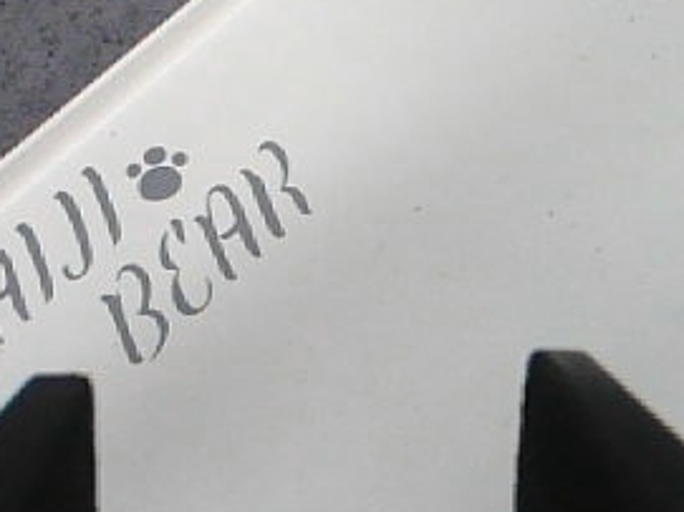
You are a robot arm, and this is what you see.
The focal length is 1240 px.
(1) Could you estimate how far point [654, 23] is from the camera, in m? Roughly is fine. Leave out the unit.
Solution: 0.41
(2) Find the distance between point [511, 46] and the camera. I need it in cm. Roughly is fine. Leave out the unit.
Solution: 42
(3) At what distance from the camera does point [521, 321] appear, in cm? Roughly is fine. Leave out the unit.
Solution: 39
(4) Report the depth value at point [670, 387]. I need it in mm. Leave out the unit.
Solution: 383
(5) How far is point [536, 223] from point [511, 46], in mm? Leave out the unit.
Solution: 62
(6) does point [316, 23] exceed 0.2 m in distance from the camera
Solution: Yes.
